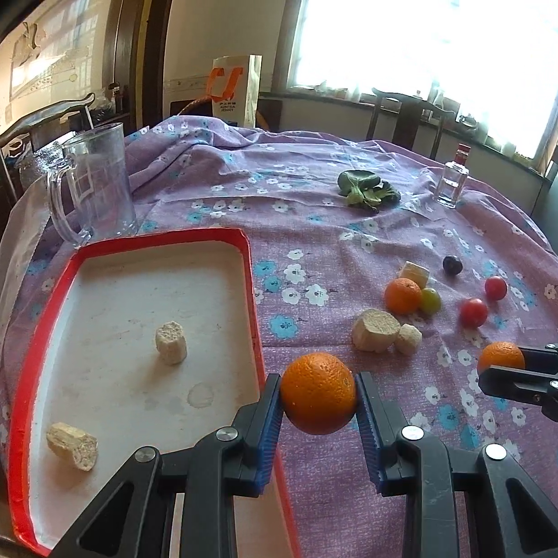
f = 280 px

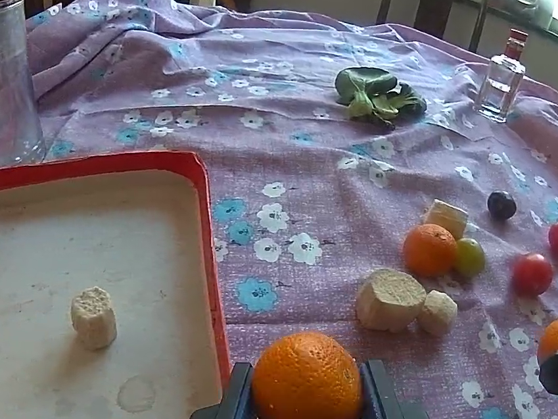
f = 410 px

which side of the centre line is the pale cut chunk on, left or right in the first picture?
right

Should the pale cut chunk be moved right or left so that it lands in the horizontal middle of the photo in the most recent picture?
left

